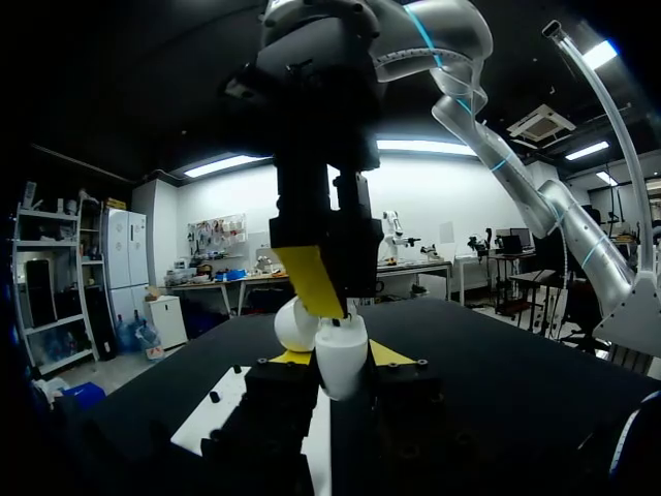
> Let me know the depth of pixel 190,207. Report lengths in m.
about 3.01 m
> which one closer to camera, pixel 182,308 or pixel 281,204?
pixel 281,204
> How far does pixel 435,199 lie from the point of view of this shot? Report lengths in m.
about 3.11 m
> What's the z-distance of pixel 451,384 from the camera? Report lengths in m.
about 0.21 m
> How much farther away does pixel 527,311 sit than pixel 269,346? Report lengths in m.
about 1.80 m
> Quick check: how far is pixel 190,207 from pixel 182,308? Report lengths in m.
about 1.76 m
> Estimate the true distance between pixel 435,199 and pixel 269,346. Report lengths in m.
about 3.32 m
